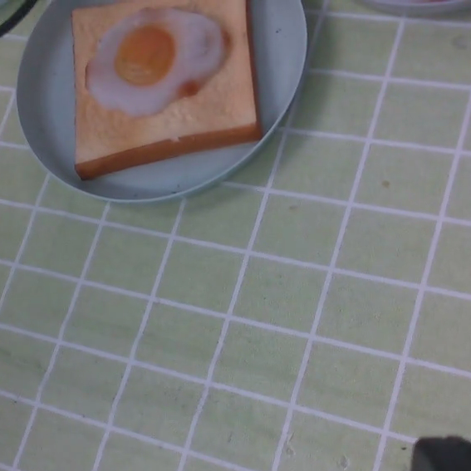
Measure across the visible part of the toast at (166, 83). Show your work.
Physical size ≈ 11.3 cm
Opposite edges: (76, 92), (254, 75)
Size in the image = √((254 − 76)² + (92 − 75)²) = 179 px
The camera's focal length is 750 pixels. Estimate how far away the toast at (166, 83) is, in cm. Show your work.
Distance = focal length × physical size ÷ size in the image = 750 × 11.3 ÷ 179 = 47.3 cm
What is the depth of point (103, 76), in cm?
46.6
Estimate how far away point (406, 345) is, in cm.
38.9
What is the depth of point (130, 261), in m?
0.450
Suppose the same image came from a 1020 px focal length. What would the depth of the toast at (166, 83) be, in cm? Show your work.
Distance = focal length × physical size ÷ size in the image = 1020 × 11.3 ÷ 179 = 64.4 cm
